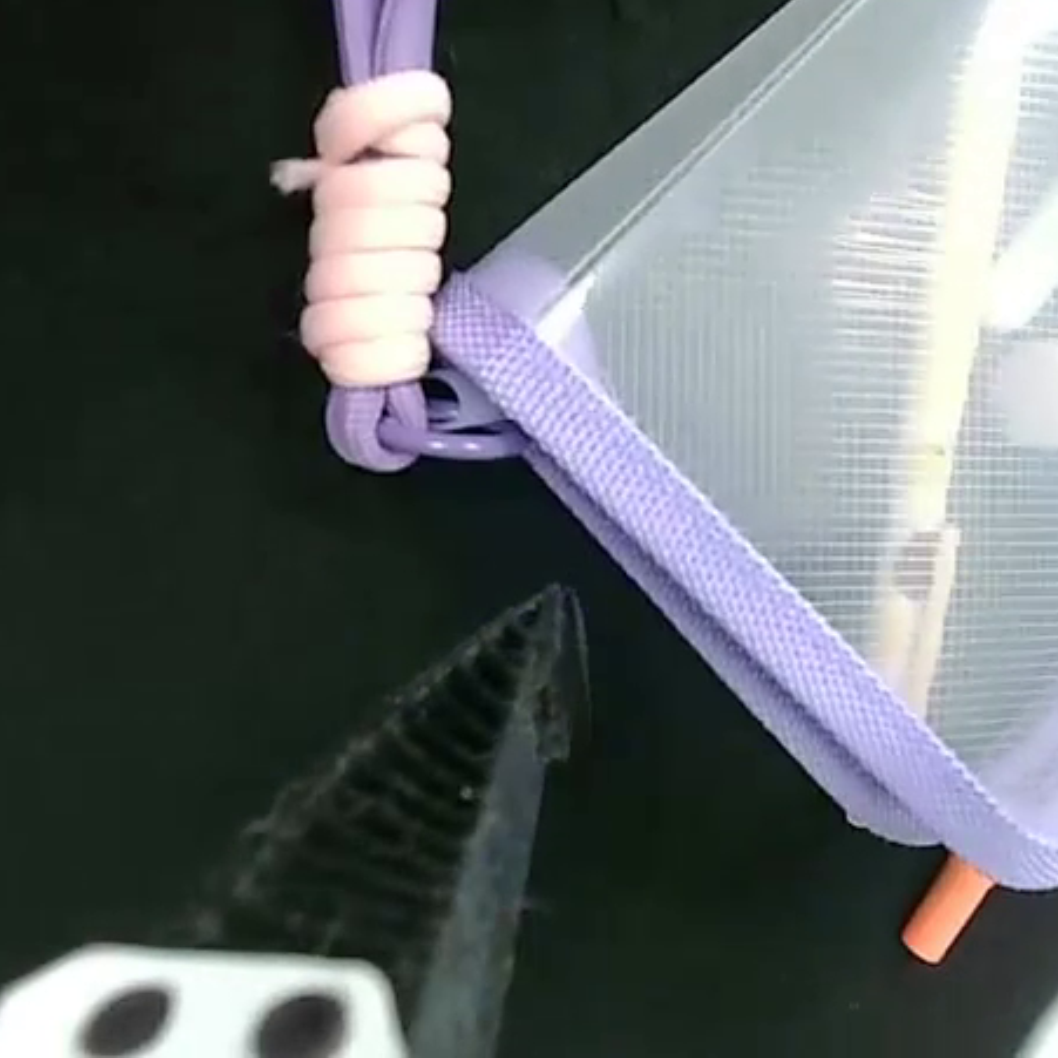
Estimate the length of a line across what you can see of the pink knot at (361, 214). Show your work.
Real size: about 3.6 cm
Edges: (361, 85), (361, 385)
Apparent size = 385 - 85 = 300 px
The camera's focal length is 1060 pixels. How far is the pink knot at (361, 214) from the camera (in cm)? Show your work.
Distance = focal length * real size / apparent size = 1060 * 3.6 / 300 = 12.7 cm
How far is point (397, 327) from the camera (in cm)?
13.5
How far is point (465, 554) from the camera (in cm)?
16.0
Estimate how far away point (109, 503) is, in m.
0.137
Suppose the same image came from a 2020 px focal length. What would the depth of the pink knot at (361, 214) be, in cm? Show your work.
Distance = focal length * real size / apparent size = 2020 * 3.6 / 300 = 24.2 cm
